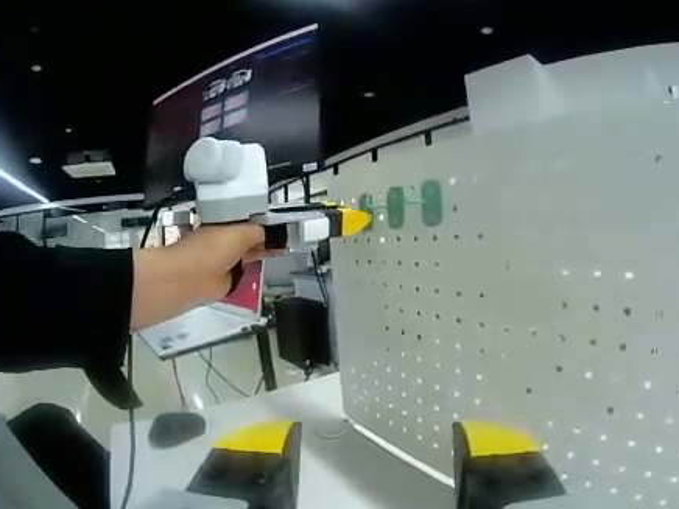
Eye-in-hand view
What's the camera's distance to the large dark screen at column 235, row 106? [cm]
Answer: 69.0 centimetres or so.
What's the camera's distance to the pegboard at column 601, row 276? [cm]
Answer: 17.3 centimetres or so.
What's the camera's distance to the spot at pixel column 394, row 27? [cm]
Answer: 219.0 centimetres or so.
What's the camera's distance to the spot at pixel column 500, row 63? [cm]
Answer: 232.6 centimetres or so.
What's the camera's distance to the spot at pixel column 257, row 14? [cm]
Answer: 202.9 centimetres or so.
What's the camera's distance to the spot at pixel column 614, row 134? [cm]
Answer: 15.4 centimetres or so.
